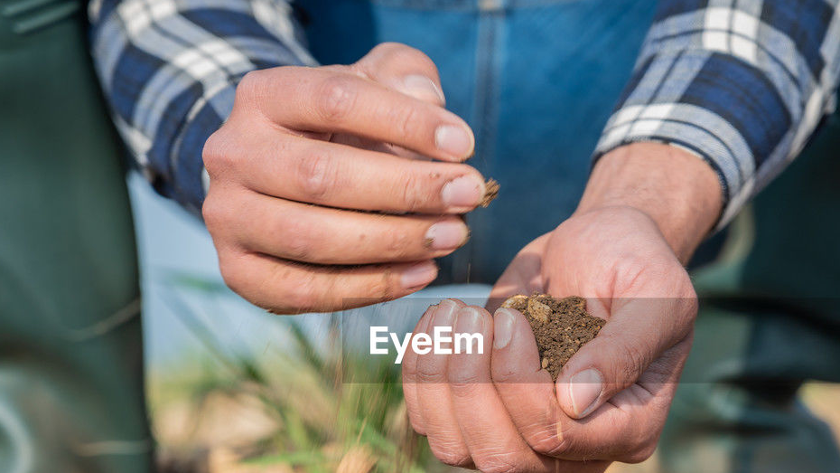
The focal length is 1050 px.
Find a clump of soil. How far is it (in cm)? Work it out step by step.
Pixel: (556, 326)
Opposite edges: (514, 295), (581, 347)
Size in the image = √((581 − 514)² + (347 − 295)²) = 85 px
True size ≈ 3.1 cm
Depth = focal length × true size / size in the image = 1050 × 3.1 / 85 = 38.3 cm
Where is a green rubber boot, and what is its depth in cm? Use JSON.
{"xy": [837, 285], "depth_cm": 68.2}
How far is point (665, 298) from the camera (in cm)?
39.0
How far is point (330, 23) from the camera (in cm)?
64.7
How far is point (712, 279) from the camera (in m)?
0.716
